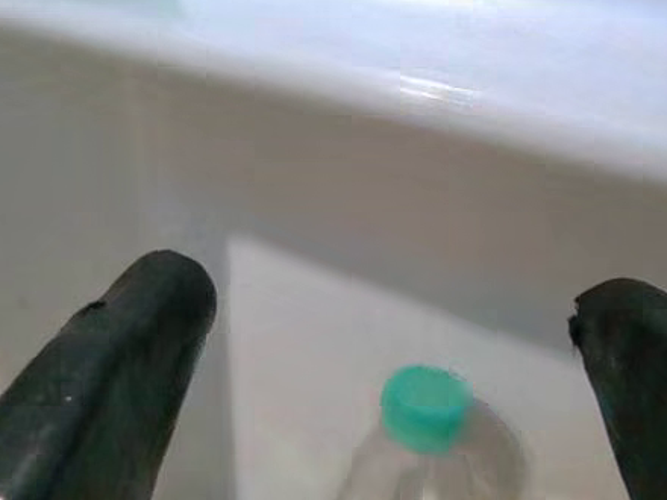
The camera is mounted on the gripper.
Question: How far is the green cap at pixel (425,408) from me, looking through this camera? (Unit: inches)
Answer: approx. 7.2 inches

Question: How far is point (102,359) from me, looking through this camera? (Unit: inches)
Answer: approx. 2.6 inches

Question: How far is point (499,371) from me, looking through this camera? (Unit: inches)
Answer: approx. 7.8 inches

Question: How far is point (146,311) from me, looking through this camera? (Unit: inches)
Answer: approx. 3.2 inches

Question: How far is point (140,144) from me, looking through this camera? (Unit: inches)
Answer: approx. 9.5 inches

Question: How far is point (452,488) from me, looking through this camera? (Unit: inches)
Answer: approx. 8.6 inches

